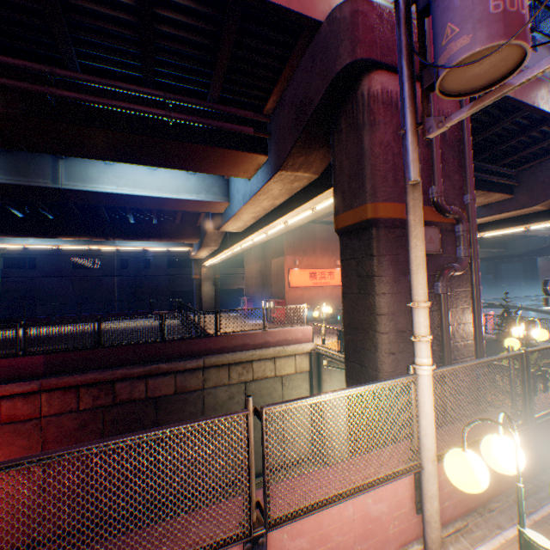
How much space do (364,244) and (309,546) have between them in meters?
4.94

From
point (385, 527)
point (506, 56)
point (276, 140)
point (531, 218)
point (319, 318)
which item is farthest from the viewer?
point (319, 318)

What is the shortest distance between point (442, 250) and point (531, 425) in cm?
359

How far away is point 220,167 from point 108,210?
1496 cm

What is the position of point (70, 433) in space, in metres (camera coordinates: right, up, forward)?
(-8.06, -6.23, 10.81)

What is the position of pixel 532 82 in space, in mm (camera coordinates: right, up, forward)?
(8935, 6698, 9547)

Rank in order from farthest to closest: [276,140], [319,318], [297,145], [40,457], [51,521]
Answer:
[319,318] > [51,521] > [276,140] > [297,145] > [40,457]

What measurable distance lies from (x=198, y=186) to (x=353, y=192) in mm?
9767

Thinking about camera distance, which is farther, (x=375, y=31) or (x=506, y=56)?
(x=375, y=31)

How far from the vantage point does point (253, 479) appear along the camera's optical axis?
2.81m

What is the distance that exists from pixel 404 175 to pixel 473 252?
154 inches

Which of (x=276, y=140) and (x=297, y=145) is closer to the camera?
(x=297, y=145)

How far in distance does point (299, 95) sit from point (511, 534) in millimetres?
9243

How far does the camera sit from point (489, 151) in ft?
40.5

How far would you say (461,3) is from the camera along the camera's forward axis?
2.66m

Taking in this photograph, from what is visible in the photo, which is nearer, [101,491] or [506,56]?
[506,56]

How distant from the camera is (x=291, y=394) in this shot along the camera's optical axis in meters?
14.6

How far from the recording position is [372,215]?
568 centimetres

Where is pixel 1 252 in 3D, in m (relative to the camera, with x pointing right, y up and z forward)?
(-26.81, 2.23, 26.94)

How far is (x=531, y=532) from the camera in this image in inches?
75.3

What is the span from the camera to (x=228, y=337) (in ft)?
44.5

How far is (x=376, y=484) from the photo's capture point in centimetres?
319

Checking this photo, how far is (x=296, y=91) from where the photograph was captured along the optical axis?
7352 millimetres
